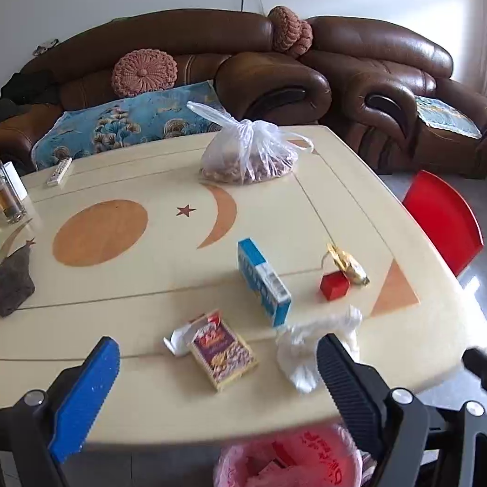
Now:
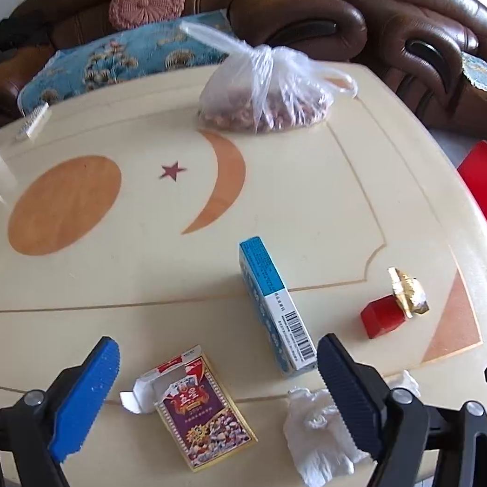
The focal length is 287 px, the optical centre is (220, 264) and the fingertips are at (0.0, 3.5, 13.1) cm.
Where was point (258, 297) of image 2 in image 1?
[251, 270]
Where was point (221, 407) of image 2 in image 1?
[233, 340]
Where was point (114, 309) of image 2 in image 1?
[150, 296]
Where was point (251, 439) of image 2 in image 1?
[255, 360]
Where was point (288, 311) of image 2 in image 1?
[271, 273]
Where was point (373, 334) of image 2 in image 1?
[330, 298]
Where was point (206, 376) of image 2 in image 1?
[221, 322]
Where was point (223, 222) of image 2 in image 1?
[225, 239]
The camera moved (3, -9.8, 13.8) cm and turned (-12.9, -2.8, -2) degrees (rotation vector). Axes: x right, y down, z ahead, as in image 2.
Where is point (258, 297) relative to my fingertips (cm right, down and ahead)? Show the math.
Match in image 1: (251, 270)
Lens distortion: small
With the camera's turn undone = (251, 270) rotated by (12.9, 2.8, 2) degrees = (267, 206)
Parallax in y = 206 − 297 = -91 px
Pixels from centre = 206 − 264 = -58 px
Depth = (focal length × move down − pixels from centre × move ahead) ÷ parallax = (287 × (-9.8) − (-58) × 13.8) ÷ (-91) = (-2812.6 − (-800.4)) ÷ (-91) = -2012.2 ÷ (-91) = 22.1 cm
Right of the camera = (x − centre x) × depth ÷ focal length = (258 − 220) × 22.1 ÷ 287 = 2.9 cm
Down from the camera = (y − centre y) × depth ÷ focal length = (297 − 264) × 22.1 ÷ 287 = 2.5 cm
From the fingertips = (right, down, depth) − fingertips = (2.9, 2.5, 22.1) − (0.0, 3.5, 13.1) = (2.9, -1.0, 9.0) cm
Would closing now pinch that exact spot? no
